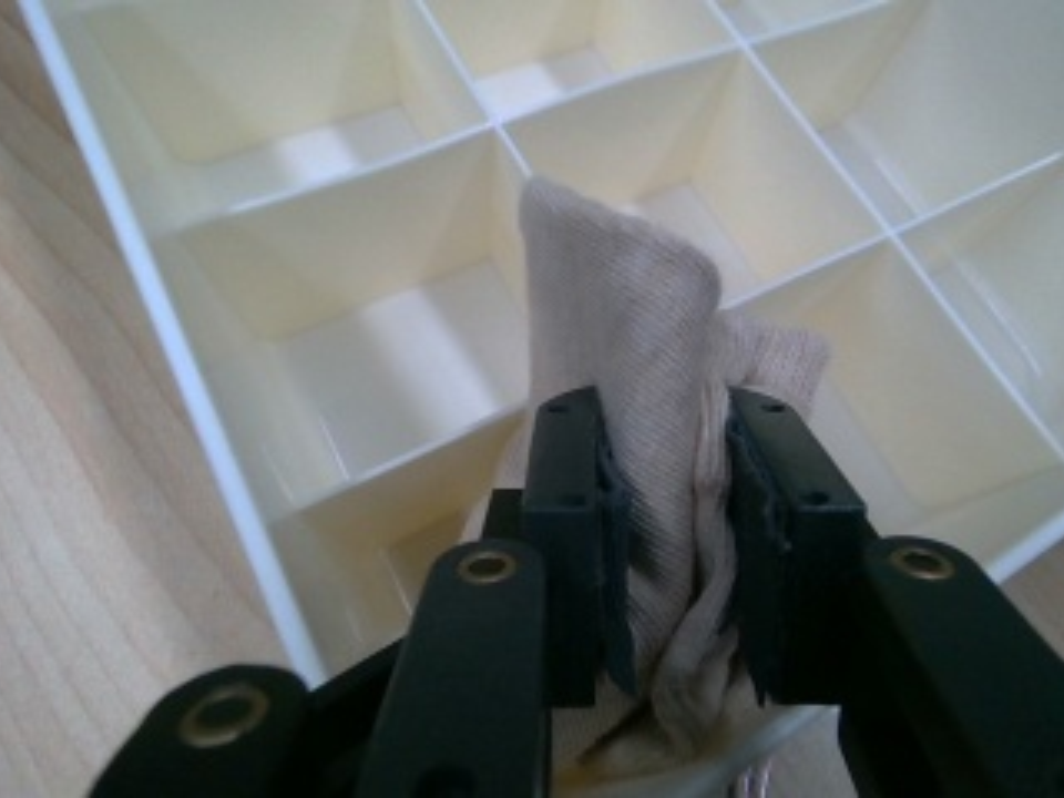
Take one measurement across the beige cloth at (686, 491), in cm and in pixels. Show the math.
Real span ~ 6.2 cm
Endpoints: (670, 235), (703, 736)
Apparent span = sqrt((703 - 670)**2 + (736 - 235)**2) = 502 px
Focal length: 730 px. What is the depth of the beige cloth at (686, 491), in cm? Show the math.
Depth = focal length * real span / apparent span = 730 * 6.2 / 502 = 9.0 cm
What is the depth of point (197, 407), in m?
0.088
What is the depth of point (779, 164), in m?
0.171
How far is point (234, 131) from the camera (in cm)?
18.4
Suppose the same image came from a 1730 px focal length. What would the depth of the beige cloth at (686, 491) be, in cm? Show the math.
Depth = focal length * real span / apparent span = 1730 * 6.2 / 502 = 21.4 cm
